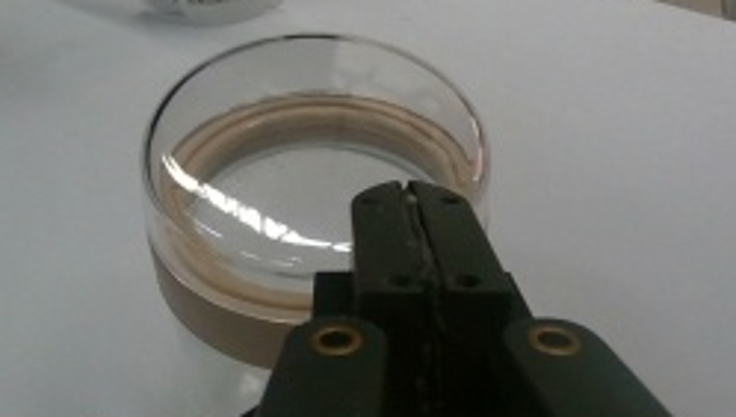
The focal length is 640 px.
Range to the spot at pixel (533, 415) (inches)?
Maybe 2.5 in.
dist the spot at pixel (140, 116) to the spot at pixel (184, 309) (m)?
Around 0.237 m, point to point.
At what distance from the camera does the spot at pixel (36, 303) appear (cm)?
24.0 cm from the camera.
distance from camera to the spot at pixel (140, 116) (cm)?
It's about 33.0 cm away.
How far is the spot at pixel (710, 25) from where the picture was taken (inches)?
I'd say 16.6 in.
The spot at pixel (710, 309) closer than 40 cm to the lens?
yes
